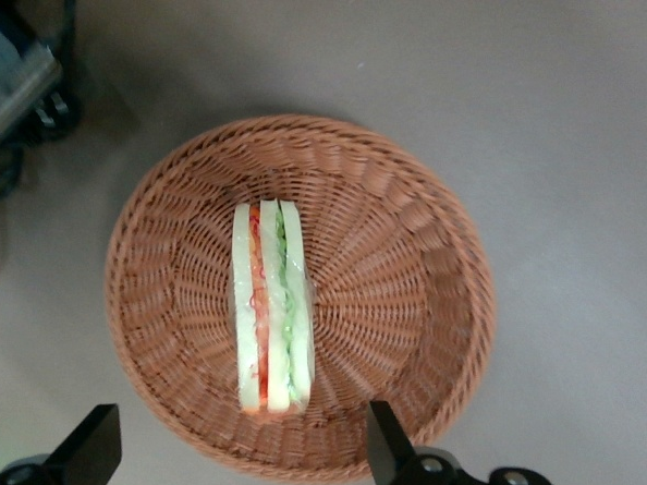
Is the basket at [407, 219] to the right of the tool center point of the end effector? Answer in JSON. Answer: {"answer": true}
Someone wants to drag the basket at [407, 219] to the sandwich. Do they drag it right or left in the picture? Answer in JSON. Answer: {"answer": "left"}
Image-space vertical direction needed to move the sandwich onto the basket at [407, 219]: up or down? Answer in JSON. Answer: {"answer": "up"}
